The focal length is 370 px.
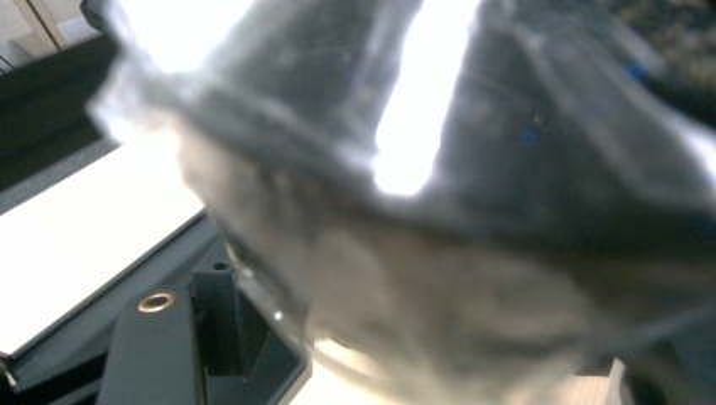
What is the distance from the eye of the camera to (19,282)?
1.241ft

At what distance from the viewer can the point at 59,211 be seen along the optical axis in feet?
1.427

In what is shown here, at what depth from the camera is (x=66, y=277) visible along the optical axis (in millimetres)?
384

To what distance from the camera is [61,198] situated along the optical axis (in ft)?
1.468

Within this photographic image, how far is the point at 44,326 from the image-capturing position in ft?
1.154

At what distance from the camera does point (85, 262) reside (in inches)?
15.59
